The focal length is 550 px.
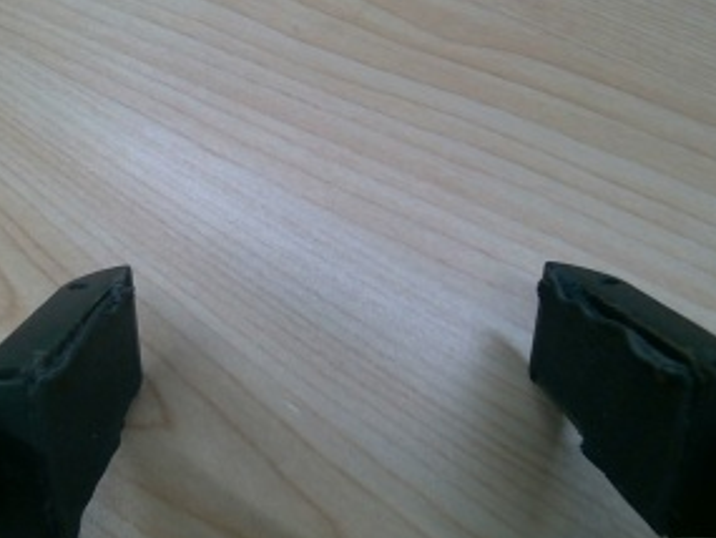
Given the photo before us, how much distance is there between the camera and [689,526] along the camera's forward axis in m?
0.07

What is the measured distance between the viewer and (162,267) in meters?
0.11

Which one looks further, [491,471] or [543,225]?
[543,225]

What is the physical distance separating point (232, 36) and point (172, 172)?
4.8 centimetres

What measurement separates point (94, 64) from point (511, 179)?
11.1cm

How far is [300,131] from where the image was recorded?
0.13 meters

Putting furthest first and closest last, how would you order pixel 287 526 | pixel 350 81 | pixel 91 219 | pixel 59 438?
1. pixel 350 81
2. pixel 91 219
3. pixel 287 526
4. pixel 59 438

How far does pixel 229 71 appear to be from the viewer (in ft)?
0.46

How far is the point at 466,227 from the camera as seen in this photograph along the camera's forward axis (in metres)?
0.13

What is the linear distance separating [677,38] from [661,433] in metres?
0.14

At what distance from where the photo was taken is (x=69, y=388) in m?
0.06

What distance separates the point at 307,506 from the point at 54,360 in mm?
55

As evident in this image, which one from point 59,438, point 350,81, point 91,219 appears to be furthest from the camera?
point 350,81

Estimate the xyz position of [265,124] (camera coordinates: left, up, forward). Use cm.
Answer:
(2.3, 3.6, 13.4)

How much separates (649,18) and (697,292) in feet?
0.28

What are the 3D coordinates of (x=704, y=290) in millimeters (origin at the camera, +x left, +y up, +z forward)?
(-73, -4, 125)

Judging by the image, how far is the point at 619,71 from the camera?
153 millimetres

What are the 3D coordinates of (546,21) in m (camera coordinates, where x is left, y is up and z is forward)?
(-0.052, 0.070, 0.159)

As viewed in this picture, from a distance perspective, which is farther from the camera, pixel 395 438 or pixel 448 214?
pixel 448 214

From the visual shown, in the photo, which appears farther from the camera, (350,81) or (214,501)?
(350,81)

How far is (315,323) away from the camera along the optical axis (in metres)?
0.11

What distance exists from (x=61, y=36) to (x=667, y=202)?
6.30 inches

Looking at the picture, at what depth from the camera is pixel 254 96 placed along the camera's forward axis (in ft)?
0.45
